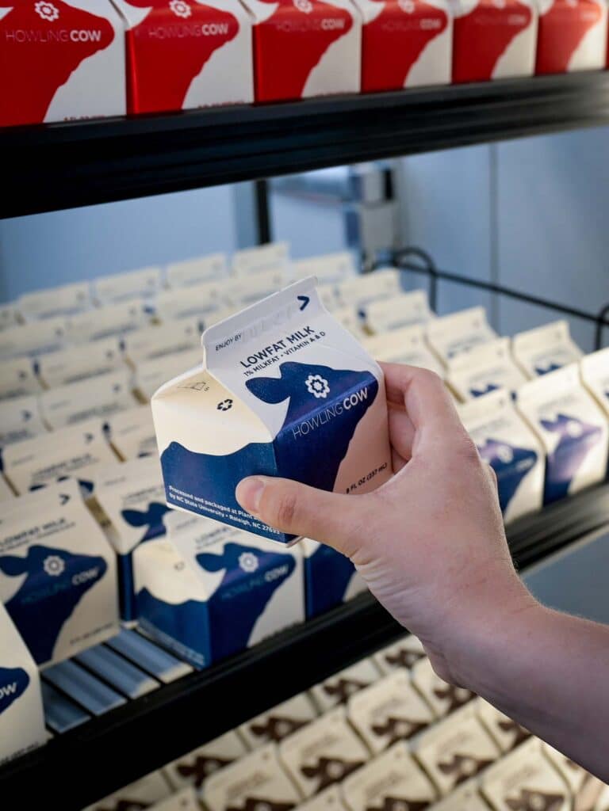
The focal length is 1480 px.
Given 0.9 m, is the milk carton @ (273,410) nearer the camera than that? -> Yes.
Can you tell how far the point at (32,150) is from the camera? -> 0.566 m.
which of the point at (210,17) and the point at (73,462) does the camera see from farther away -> The point at (73,462).
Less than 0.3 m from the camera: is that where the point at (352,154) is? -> No.
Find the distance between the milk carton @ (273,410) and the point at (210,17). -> 0.185 m.
